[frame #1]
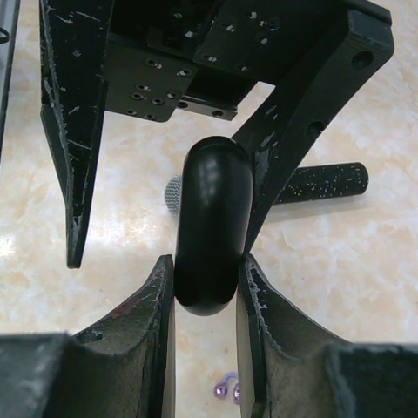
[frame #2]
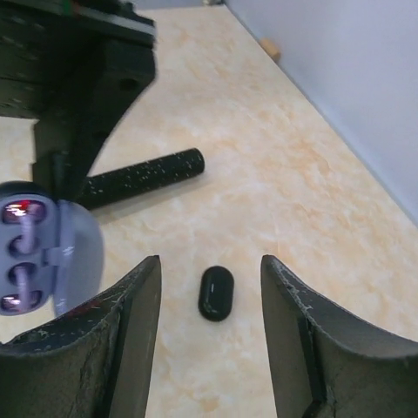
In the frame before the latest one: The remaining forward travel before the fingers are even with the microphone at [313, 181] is 0.22 meters.
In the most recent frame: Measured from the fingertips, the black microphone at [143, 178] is 0.35 meters away.
